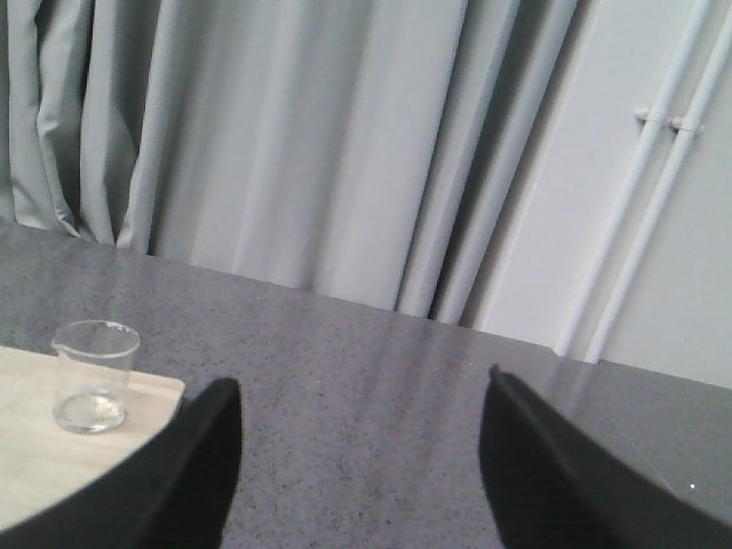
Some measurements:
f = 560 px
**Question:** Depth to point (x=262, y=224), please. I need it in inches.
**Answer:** 29.5 inches

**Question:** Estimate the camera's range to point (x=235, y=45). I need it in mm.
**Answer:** 720 millimeters

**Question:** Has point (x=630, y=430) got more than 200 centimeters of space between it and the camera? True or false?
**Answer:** false

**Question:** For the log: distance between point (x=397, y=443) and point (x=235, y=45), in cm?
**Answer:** 53.0 centimeters

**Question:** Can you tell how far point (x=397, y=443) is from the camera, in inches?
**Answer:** 19.2 inches

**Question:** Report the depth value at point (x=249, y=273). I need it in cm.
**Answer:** 77.1 centimeters

